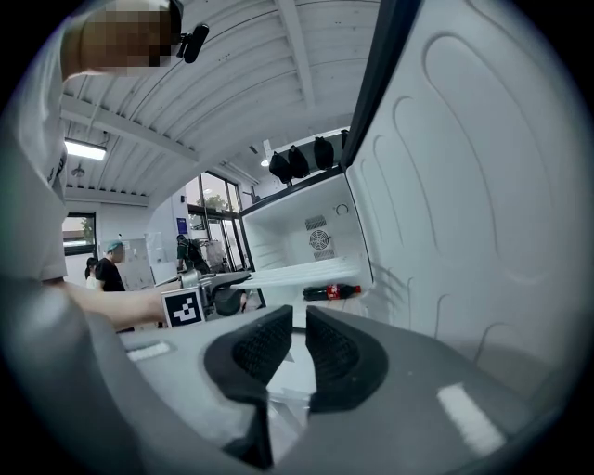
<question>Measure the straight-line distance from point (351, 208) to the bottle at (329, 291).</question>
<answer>334 millimetres</answer>
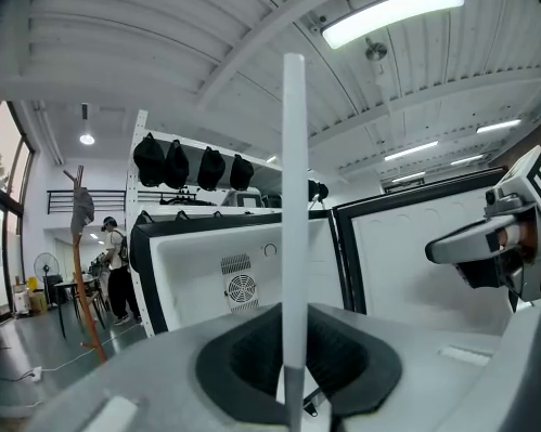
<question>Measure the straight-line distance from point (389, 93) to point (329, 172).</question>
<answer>2323 millimetres</answer>
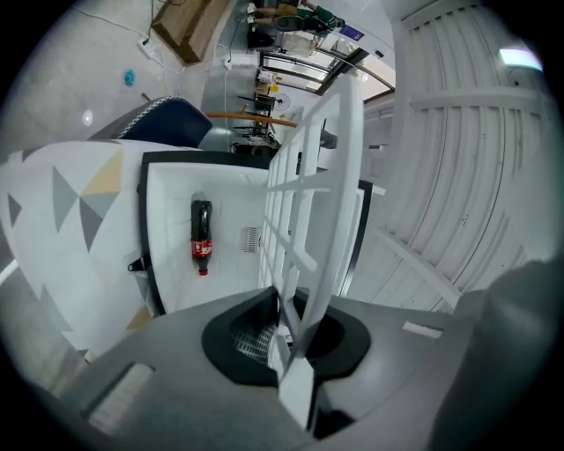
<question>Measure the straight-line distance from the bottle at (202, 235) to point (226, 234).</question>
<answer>81 millimetres</answer>
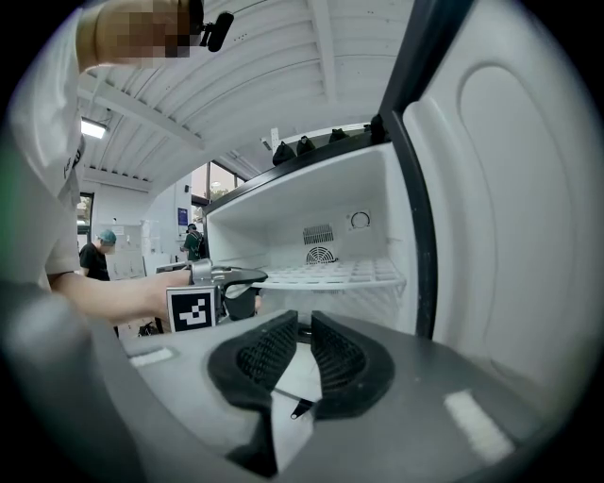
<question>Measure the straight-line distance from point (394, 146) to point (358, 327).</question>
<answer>138 millimetres</answer>
